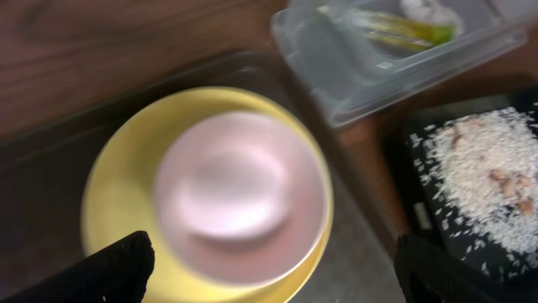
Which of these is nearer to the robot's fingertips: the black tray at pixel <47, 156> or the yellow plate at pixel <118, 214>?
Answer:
The yellow plate
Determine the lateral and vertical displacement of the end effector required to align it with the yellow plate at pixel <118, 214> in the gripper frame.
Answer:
110 mm left / 56 mm down
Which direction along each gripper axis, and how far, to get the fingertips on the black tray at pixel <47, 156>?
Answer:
175 mm left / 25 mm down / 118 mm forward
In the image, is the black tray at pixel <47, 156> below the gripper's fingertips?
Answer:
No
